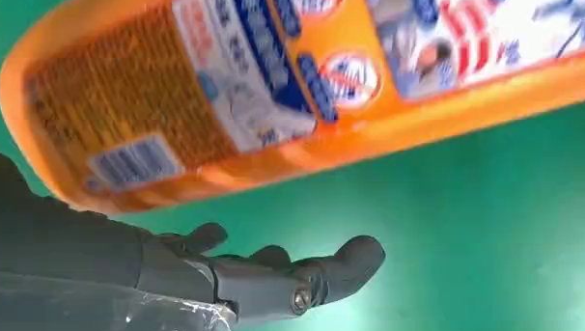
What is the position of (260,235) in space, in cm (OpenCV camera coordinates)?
(-2.1, 4.5, 26.7)

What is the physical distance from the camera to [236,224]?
0.861ft

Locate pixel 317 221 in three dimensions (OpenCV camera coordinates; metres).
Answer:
(0.014, 0.033, 0.247)

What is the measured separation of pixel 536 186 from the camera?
0.201 meters

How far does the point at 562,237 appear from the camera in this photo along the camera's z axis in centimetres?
22.2

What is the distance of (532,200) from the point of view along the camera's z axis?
0.207 meters

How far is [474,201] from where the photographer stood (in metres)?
0.214

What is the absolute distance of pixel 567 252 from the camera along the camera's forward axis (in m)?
0.230

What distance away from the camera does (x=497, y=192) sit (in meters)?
0.207

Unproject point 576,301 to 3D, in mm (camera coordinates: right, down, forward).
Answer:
(170, 82, 260)

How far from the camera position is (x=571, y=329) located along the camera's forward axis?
0.933 ft

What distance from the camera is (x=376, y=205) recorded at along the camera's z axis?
22.9 centimetres

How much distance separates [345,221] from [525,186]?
3.64 inches
